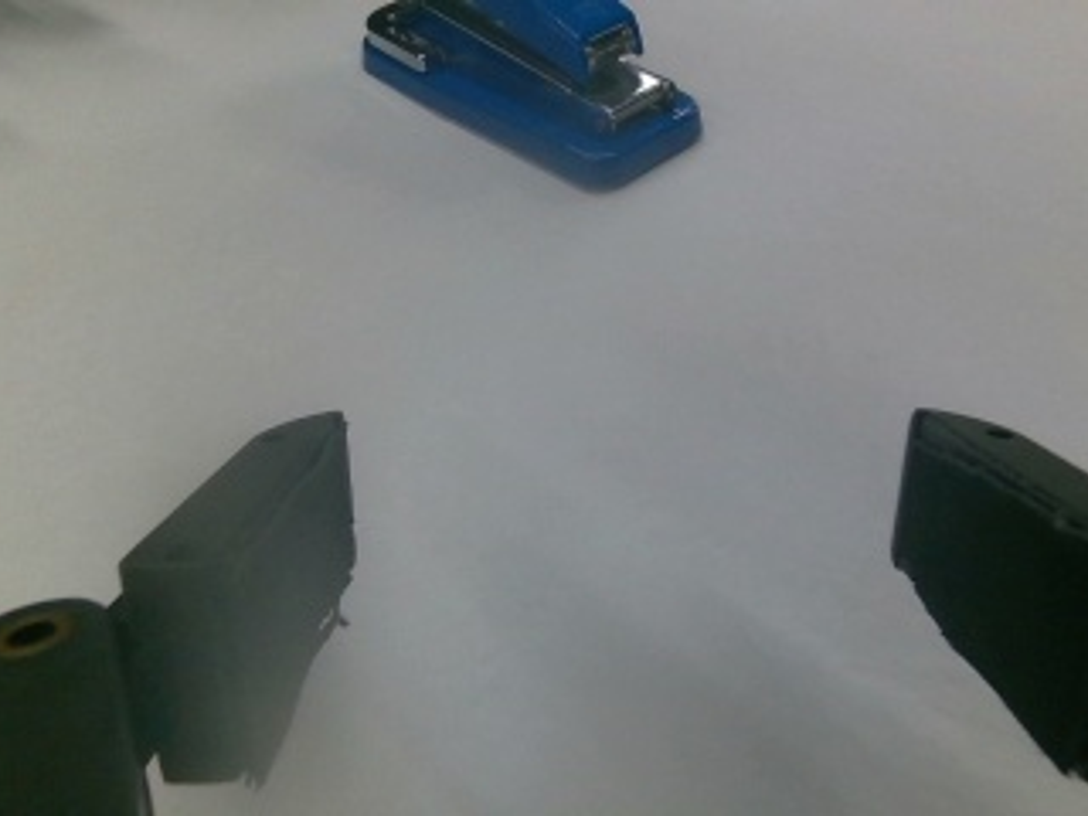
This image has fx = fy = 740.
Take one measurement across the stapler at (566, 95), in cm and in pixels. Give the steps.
True span ≈ 9.6 cm
Edges: (409, 95), (691, 95)
Span in the image = 691 − 409 = 282 px
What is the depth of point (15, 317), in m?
0.201
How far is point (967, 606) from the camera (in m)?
0.081
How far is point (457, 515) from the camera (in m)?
0.152
